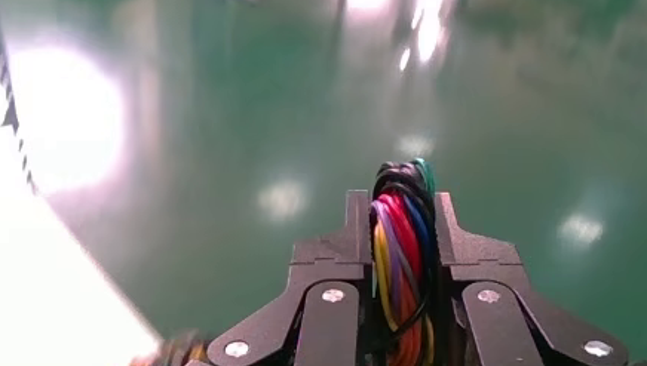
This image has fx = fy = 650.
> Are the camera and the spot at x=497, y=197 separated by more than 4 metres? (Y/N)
N.
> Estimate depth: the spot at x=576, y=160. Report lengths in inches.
Approximately 99.2 inches.
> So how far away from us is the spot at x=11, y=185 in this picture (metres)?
I'd say 0.970 metres.
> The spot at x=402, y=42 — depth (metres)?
The spot at x=402, y=42 sits about 3.257 metres away.
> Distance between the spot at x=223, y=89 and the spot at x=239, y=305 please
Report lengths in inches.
Around 47.5 inches, point to point.
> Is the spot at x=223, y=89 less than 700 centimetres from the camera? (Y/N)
Y.
